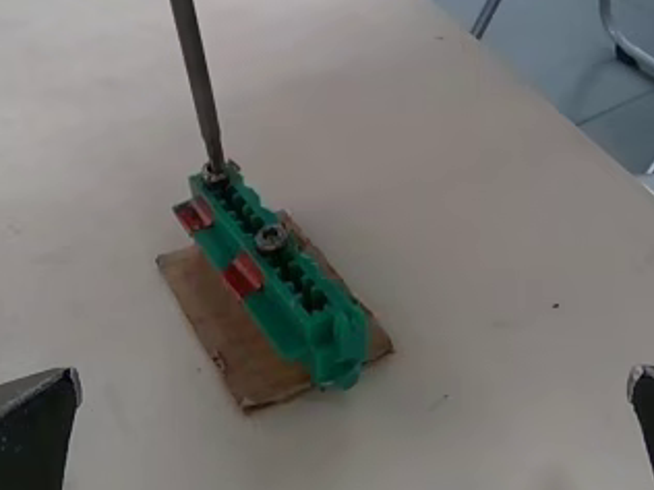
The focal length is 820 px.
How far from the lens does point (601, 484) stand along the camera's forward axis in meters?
0.116

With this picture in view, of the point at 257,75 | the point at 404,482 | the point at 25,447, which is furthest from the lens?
the point at 257,75

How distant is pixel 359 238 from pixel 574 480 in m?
0.059

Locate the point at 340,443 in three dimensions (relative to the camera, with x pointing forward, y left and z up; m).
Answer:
(0.122, -0.002, -0.030)

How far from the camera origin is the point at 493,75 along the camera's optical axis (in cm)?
19.0

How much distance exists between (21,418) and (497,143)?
0.118 m

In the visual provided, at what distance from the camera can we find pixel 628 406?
4.95 inches

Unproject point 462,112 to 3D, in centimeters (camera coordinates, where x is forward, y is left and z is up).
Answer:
(18.0, -2.9, 2.8)

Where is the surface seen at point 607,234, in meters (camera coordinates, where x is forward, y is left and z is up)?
(0.152, -0.051, 0.002)

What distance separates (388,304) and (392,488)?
3.5 centimetres

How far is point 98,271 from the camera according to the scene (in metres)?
0.149

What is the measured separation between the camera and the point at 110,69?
0.644ft

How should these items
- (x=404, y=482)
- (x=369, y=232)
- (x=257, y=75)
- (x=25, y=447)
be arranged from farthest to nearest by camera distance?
1. (x=257, y=75)
2. (x=369, y=232)
3. (x=404, y=482)
4. (x=25, y=447)

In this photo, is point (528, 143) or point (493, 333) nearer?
point (493, 333)

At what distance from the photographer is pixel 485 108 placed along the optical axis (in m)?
0.181

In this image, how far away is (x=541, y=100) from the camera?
184mm

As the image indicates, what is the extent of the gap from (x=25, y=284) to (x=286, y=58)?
84 millimetres

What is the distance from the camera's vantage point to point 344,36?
0.204 metres

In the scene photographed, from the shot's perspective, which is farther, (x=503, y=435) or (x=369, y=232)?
(x=369, y=232)

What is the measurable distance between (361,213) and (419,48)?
0.060 metres

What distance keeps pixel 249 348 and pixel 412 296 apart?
0.098 feet

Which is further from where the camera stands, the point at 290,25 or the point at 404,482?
the point at 290,25

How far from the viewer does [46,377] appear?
0.323ft
